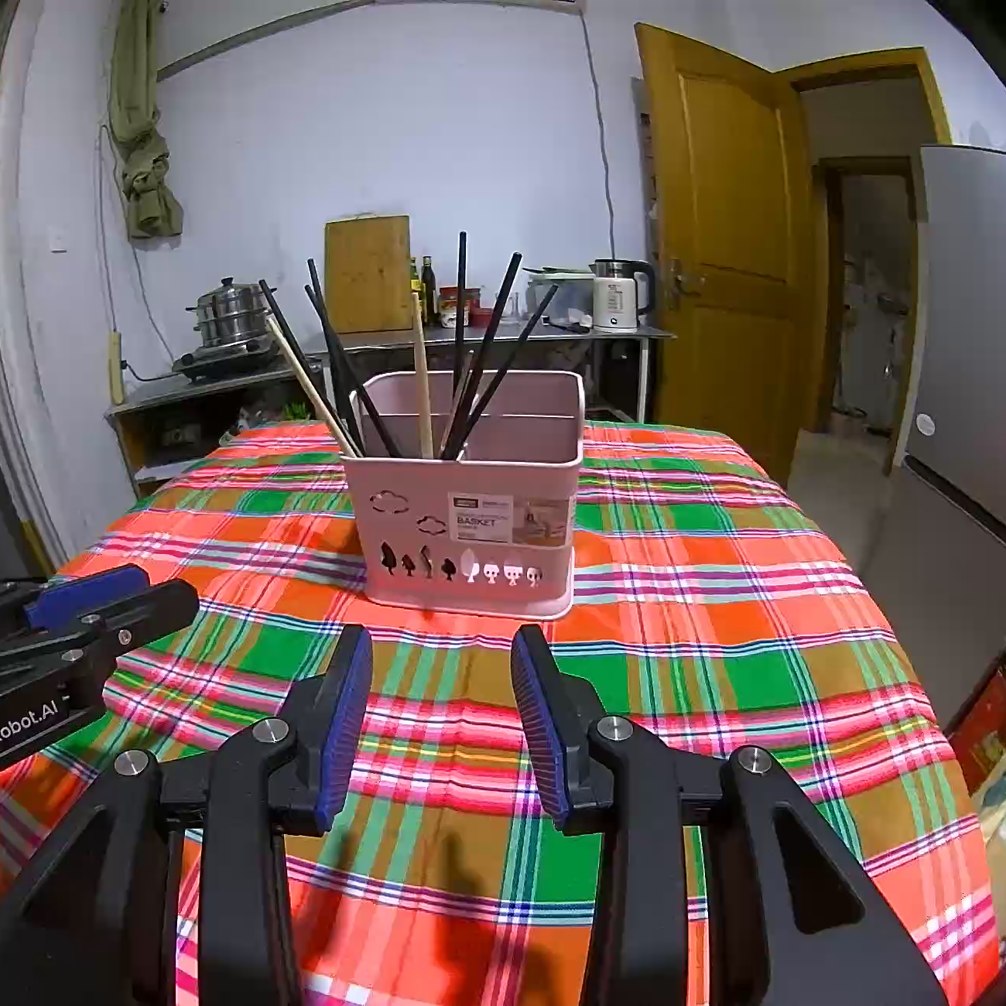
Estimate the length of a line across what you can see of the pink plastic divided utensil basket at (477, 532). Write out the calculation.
Physical size ≈ 13.9 cm
Edge pixels: (347, 481), (576, 497)
Apparent size = sqrt((576 - 347)^2 + (497 - 481)^2) = 230 px
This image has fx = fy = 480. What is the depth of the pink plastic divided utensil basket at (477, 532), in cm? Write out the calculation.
Depth = focal length * physical size / apparent size = 480 * 13.9 / 230 = 29.0 cm
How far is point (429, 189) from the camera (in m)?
1.460
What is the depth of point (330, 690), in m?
0.094
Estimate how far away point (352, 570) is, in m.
0.369
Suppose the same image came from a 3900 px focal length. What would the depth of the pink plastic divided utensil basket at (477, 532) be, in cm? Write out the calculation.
Depth = focal length * physical size / apparent size = 3900 * 13.9 / 230 = 235.7 cm
